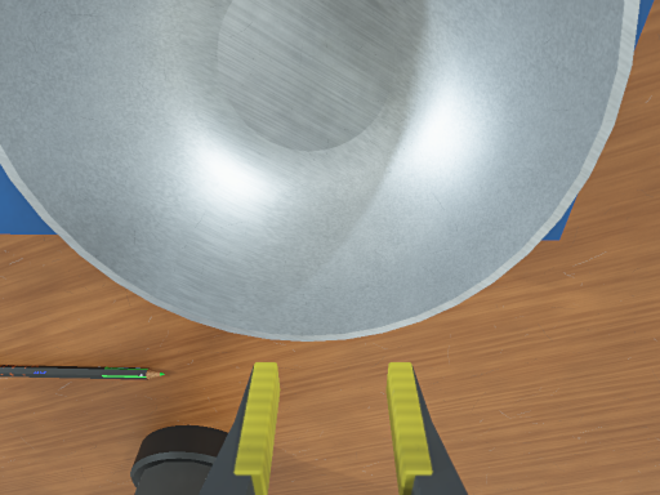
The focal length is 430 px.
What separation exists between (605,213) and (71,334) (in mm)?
287

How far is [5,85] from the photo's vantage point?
0.108 metres

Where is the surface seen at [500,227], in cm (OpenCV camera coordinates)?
(5.4, -0.6, 13.4)

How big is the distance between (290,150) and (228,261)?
0.164 ft

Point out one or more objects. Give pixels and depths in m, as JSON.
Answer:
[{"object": "pencil", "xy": [77, 371], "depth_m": 0.259}, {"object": "bowl", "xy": [307, 146], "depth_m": 0.168}]

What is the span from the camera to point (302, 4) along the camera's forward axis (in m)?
0.139

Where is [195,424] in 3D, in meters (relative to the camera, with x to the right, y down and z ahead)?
(-0.095, 0.125, 0.301)

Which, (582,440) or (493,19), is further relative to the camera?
(582,440)

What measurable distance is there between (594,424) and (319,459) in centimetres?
19.7

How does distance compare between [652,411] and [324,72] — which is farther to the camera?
[652,411]

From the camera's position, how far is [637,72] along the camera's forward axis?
0.155 metres

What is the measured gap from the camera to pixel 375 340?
24.5 cm

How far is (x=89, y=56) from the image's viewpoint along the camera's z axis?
0.415ft

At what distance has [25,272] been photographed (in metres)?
0.219

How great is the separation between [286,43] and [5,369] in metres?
0.260

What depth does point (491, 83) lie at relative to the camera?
0.134 metres

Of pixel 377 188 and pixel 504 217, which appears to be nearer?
pixel 504 217

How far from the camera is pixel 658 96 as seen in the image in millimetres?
160
